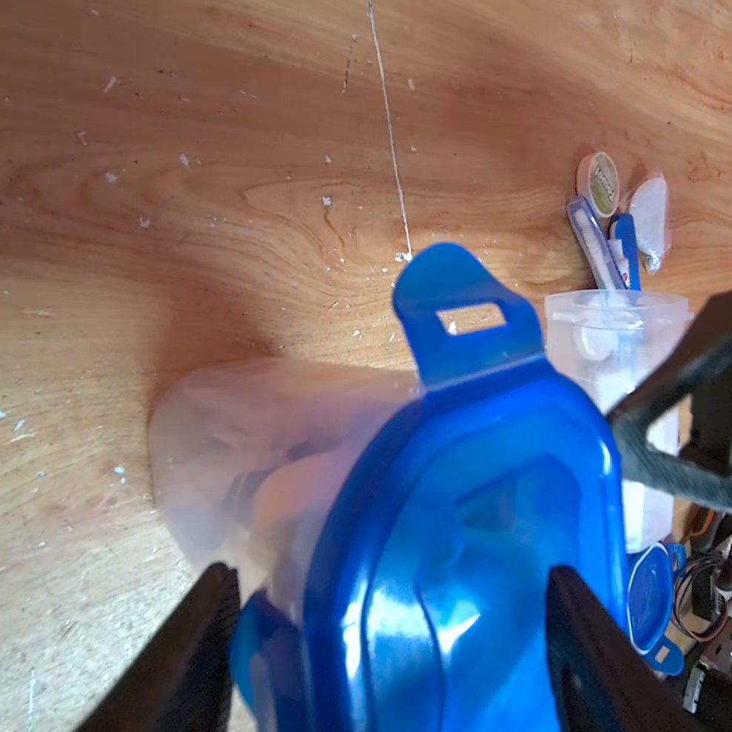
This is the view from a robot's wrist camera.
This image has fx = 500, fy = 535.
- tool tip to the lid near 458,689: 22 mm
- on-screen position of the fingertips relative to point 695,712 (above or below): above
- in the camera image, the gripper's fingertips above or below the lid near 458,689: above
